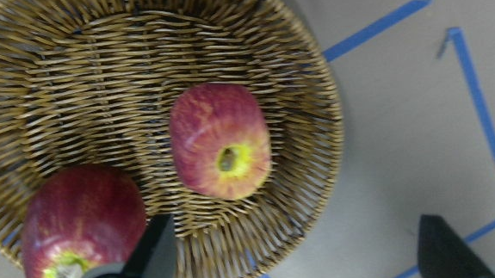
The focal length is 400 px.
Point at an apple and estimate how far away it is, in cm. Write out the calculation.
Position in the image: (219, 128)
Opposite edges: (220, 83), (220, 197)
Size in pixels = 197 - 83 = 114 px
Physical size ~ 6.9 cm
Depth = focal length * physical size / size in pixels = 400 * 6.9 / 114 = 24.2 cm
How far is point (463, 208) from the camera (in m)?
0.37
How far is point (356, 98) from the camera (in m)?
0.31
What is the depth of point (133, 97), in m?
0.28
